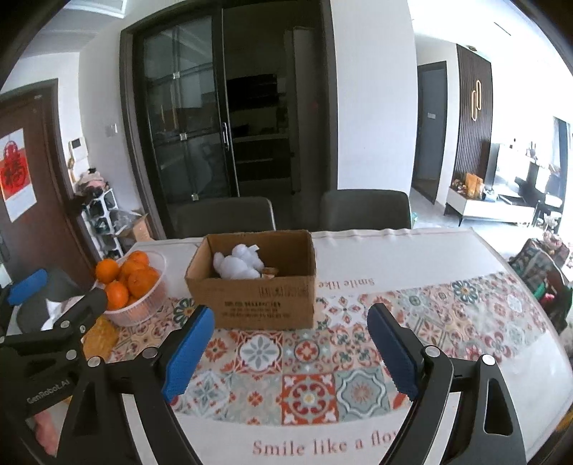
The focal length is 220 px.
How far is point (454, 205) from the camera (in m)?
2.09
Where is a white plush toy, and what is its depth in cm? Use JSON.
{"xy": [236, 266], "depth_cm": 41.9}
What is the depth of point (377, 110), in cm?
115.4
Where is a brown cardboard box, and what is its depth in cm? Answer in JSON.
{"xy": [257, 303], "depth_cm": 37.8}
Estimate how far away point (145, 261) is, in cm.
54.5
